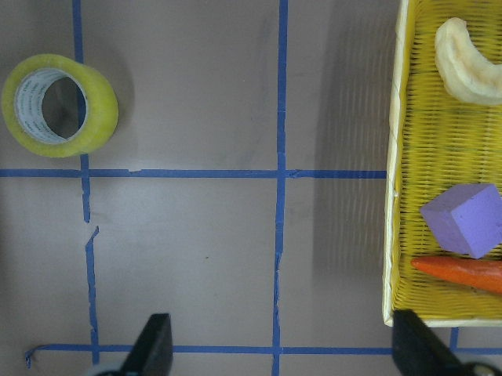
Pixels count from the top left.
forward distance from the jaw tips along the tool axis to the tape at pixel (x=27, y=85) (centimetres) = 26.0
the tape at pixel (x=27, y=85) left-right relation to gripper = left
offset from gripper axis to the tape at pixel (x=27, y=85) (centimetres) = left: 26.6 and up: 15.0
